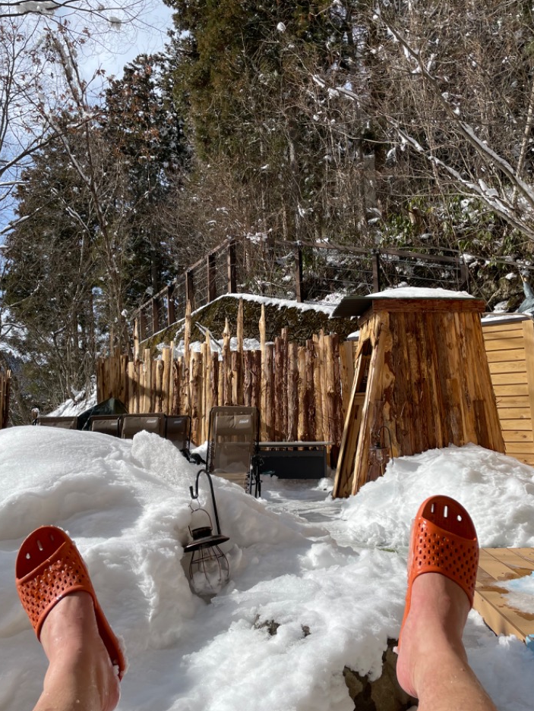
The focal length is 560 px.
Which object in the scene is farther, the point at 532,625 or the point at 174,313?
the point at 174,313

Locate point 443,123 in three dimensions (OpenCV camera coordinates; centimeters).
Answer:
(302, -398, 958)

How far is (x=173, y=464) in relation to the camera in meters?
3.36

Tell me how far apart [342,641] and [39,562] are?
104cm

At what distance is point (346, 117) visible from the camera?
601 inches

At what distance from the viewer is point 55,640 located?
154 cm

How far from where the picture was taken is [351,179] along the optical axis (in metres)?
15.7

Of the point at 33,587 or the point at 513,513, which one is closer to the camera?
the point at 33,587

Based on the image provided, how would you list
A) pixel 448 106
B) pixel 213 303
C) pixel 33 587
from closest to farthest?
pixel 33 587 < pixel 448 106 < pixel 213 303

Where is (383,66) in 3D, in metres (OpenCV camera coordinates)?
(2.46, -6.13, 11.81)

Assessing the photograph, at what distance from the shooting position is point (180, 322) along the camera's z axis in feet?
50.8

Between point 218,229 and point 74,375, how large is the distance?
26.6 ft

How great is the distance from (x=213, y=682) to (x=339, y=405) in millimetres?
5849

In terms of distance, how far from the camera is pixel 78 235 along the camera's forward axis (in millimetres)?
21527

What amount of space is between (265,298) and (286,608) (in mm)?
10650

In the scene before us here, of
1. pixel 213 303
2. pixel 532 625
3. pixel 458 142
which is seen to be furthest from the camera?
pixel 213 303

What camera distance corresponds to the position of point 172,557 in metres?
2.44

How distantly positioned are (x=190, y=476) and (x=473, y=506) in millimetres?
2245

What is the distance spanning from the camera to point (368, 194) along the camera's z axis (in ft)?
51.7

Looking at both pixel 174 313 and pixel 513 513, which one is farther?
pixel 174 313

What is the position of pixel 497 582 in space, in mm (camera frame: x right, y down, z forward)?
(1195, 1175, 2926)

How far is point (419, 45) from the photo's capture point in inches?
374

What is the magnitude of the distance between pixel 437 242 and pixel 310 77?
5.61m
